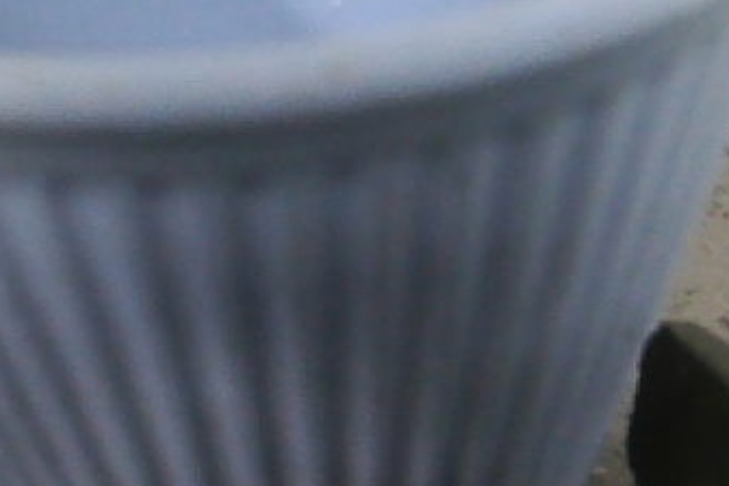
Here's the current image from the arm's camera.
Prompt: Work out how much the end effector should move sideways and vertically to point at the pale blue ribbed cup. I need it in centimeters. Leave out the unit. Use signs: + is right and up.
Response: (-0.5, +3.7)

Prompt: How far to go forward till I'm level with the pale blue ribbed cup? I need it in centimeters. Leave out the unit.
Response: 2.6

